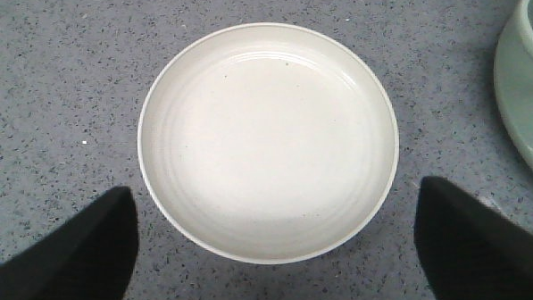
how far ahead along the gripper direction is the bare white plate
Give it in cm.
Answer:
~21.2 cm.
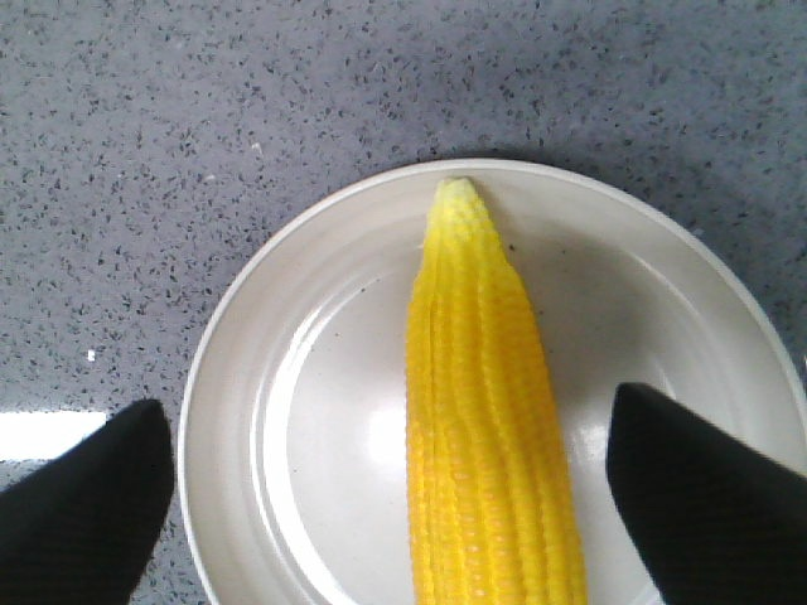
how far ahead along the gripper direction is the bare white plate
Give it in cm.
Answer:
~8.6 cm.
